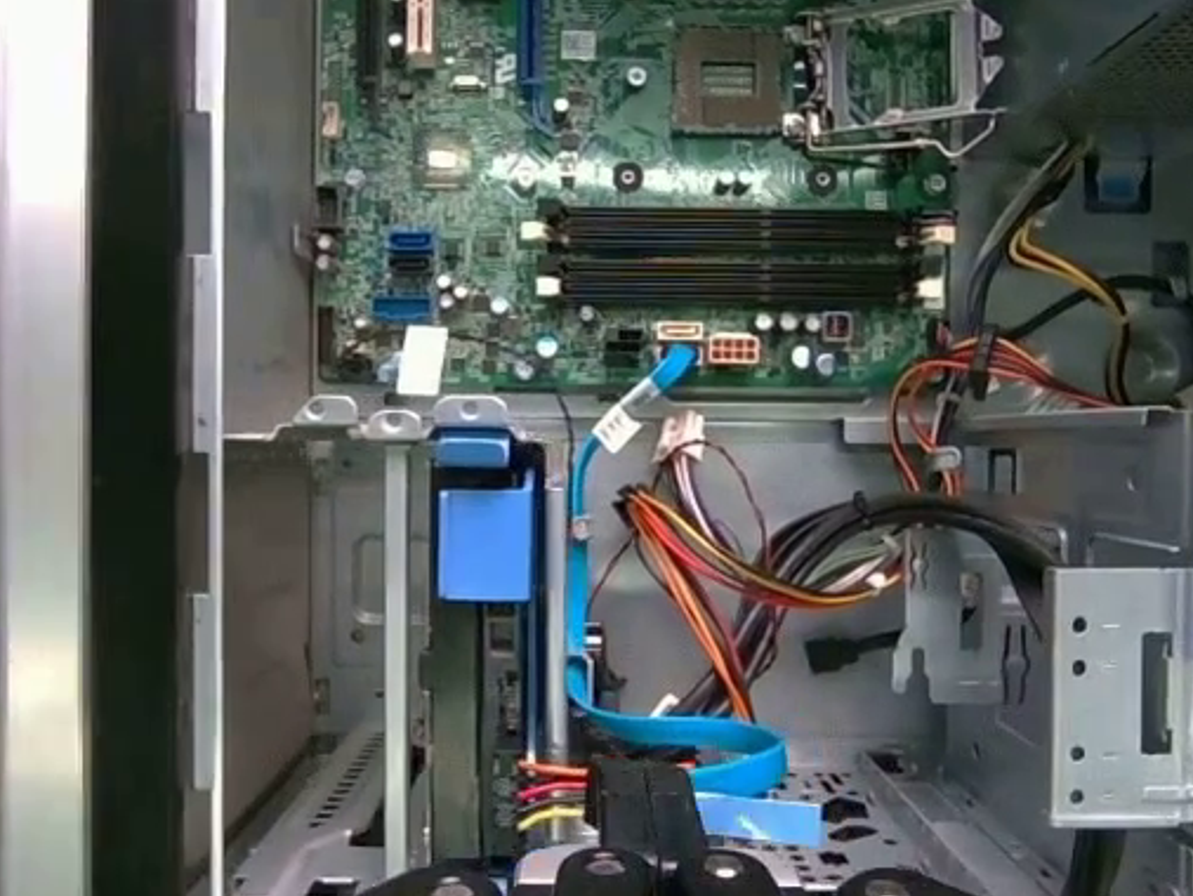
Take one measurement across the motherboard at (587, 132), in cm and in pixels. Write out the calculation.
Actual span ~ 23.9 cm
Endpoints: (319, 132), (944, 132)
Span in pixels = 944 - 319 = 625 px
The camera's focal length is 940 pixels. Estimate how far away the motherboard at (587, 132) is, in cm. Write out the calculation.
Depth = focal length * actual span / span in pixels = 940 * 23.9 / 625 = 35.9 cm
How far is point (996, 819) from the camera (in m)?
0.32
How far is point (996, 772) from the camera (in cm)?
32.4
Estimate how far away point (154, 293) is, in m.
0.20
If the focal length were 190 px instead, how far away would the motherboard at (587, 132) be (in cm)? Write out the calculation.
Depth = focal length * actual span / span in pixels = 190 * 23.9 / 625 = 7.3 cm
